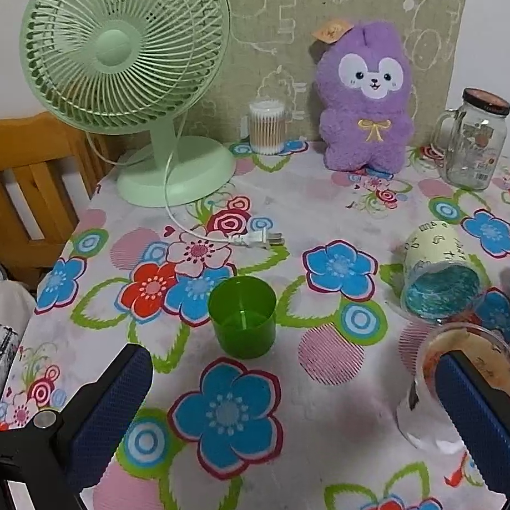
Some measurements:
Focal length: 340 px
Operator: bigger irl: the purple plush rabbit or the green cup?
Robot: the purple plush rabbit
Operator: Which side of the mint-green desk fan is the green cup on in the image, left or right?
Robot: right
Operator: Measured from the camera, is the purple plush rabbit closer or farther than the mint-green desk fan?
Robot: farther
Operator: depth check: moving the green cup to the purple plush rabbit, does it go closer to the camera or farther from it?
Robot: farther
Operator: Imagine someone sliding the mint-green desk fan over to the purple plush rabbit. Right or left, in the image?
Robot: right
Operator: The green cup stays where it is. Does the purple plush rabbit need to move up or down in the image to get there?
Robot: down
Operator: Does the mint-green desk fan need to move down or up in the image so that it reaches the green cup?
Robot: down
